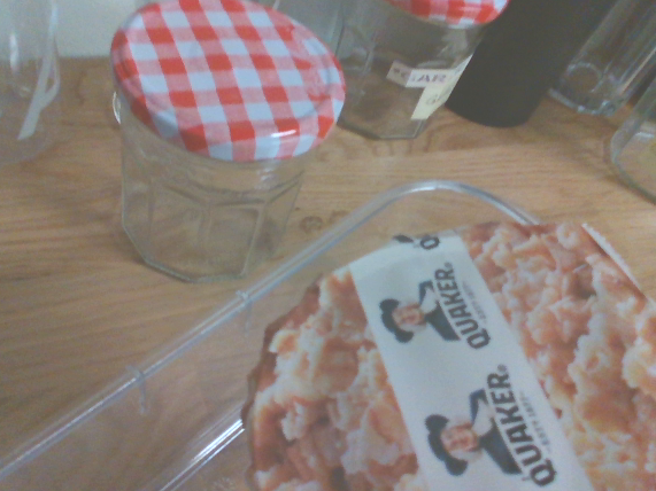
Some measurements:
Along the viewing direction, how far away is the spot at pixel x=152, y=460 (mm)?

257 millimetres.

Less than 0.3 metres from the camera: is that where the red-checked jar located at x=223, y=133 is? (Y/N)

Y.

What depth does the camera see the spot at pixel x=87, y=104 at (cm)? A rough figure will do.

36 centimetres.

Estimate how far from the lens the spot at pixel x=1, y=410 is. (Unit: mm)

251 millimetres.

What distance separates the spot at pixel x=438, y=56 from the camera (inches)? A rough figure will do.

14 inches.

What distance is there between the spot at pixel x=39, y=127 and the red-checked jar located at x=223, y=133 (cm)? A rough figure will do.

13 centimetres.

